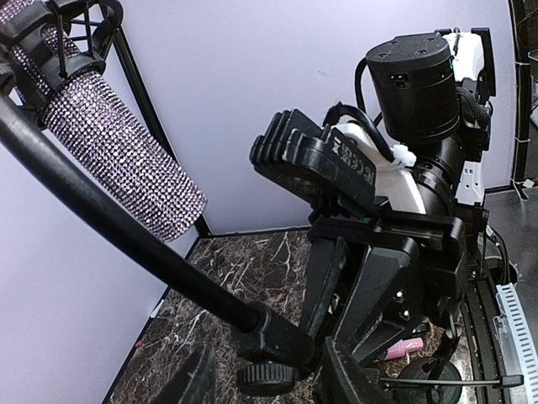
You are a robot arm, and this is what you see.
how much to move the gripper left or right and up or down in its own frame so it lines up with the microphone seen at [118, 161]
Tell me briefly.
Move the gripper 6.8 cm left and 5.6 cm up.

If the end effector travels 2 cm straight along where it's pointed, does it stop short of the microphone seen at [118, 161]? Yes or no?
Yes.

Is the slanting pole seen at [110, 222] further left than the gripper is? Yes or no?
Yes.

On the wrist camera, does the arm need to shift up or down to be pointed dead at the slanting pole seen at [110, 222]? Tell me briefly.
Nudge it up.

